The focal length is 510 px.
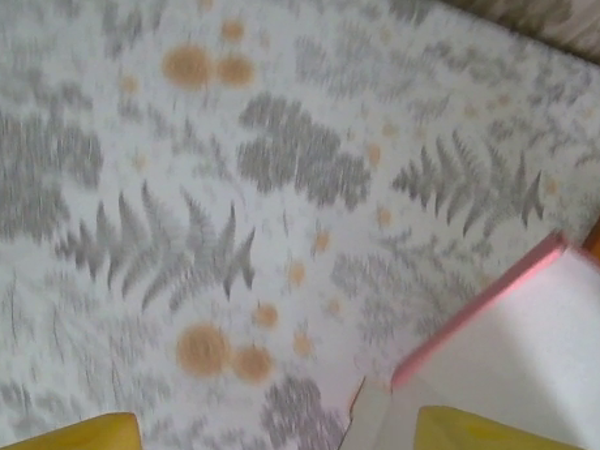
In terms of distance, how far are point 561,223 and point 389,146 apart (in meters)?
0.187

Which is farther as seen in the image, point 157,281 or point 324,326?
point 324,326

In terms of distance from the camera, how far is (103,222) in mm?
392

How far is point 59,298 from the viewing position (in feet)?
1.217

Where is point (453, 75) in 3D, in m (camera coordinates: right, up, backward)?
(0.148, 0.145, -0.507)

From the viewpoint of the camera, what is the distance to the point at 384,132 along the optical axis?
18.64 inches

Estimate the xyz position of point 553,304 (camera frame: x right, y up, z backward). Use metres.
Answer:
(0.138, -0.044, -0.283)

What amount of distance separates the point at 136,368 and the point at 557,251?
0.294 meters

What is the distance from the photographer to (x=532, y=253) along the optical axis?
27.7 cm

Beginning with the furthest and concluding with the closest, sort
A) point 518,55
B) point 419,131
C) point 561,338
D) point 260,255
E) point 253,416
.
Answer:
point 518,55
point 419,131
point 260,255
point 253,416
point 561,338

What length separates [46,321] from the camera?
0.365 m

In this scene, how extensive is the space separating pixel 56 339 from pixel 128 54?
0.791 ft

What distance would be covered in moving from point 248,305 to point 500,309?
0.634 ft

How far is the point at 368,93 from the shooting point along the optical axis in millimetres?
478

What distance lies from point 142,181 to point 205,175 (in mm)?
51

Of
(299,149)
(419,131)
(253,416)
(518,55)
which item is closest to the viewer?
(253,416)

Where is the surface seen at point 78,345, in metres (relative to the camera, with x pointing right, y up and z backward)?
(-0.166, -0.090, -0.367)

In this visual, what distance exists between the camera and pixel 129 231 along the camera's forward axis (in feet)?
1.297

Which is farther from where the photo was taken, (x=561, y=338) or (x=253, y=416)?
(x=253, y=416)

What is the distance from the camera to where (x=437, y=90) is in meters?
0.499

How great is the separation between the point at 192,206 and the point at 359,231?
0.145 m

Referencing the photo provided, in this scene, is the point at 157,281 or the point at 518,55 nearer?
the point at 157,281

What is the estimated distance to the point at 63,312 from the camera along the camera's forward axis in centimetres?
37.0
